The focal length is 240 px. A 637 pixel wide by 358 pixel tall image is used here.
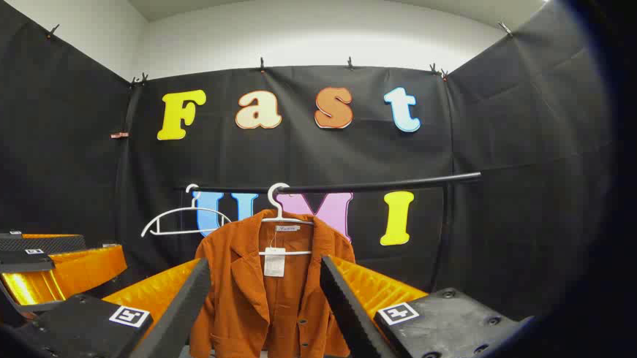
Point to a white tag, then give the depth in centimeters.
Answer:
(273, 261), 52.9 centimeters

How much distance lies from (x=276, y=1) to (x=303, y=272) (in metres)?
2.35

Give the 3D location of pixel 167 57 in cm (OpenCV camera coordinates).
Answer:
(-116.6, -111.0, 132.7)

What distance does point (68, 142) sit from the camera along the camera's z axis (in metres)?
0.55

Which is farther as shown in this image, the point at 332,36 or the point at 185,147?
the point at 332,36

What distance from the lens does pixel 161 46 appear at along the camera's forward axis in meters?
1.33

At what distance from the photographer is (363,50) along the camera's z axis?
1489 millimetres

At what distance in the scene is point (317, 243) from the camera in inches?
20.76

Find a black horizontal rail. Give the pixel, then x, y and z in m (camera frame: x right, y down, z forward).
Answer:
(400, 183), at (0.151, 0.012, 0.408)

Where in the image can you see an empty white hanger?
[177, 219]

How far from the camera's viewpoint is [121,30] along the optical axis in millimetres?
988

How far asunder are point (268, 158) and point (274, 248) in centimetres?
59.9

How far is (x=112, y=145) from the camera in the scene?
0.85 m

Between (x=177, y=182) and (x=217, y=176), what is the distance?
21.4 centimetres

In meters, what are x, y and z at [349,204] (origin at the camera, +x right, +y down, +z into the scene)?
(0.145, 0.130, 1.043)

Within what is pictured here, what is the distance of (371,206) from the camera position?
3.450 feet

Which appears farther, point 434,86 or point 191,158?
point 434,86

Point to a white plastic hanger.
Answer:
(279, 207)

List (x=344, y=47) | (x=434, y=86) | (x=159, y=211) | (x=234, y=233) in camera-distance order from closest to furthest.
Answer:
(x=234, y=233), (x=159, y=211), (x=434, y=86), (x=344, y=47)

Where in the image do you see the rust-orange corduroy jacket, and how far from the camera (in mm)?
[268,292], 523 mm

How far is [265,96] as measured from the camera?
3.524 ft

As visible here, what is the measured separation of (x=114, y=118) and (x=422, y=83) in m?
1.80
